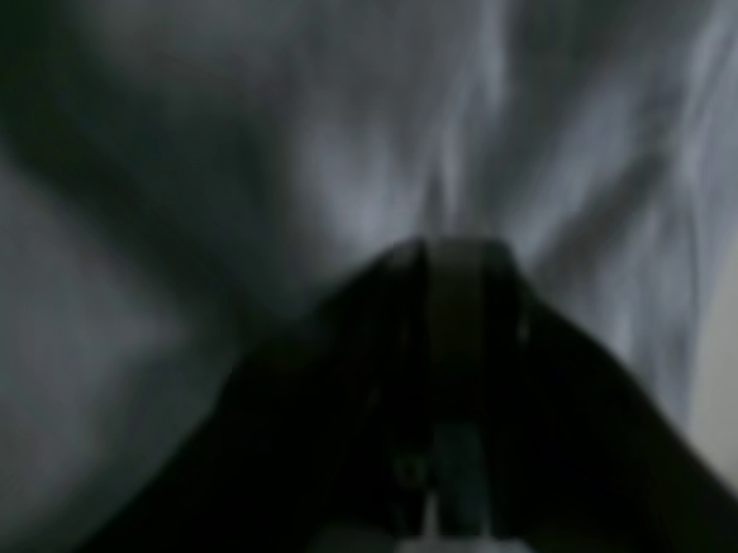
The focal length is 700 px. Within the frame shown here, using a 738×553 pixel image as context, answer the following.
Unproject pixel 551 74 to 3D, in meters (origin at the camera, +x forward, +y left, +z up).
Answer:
(0.126, -0.033, 0.037)

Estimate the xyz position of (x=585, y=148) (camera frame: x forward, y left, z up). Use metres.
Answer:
(0.134, -0.043, 0.025)

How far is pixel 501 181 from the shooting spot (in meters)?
0.126

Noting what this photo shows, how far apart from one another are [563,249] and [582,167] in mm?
17

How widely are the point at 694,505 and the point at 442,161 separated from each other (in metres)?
0.073

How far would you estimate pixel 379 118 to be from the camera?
11.2 cm

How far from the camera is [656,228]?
0.490ft

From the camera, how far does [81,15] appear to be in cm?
9.1

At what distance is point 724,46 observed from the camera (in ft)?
0.487

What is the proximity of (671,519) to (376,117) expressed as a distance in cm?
7.5

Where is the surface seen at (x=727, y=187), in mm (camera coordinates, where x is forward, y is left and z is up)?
(159, -86, 22)

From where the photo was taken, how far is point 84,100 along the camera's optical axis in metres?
0.093

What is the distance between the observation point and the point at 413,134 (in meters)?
0.115

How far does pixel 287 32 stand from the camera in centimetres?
10.3

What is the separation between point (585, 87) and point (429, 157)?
38 millimetres

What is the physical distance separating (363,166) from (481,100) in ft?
0.085

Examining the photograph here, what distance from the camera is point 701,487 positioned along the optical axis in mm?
63
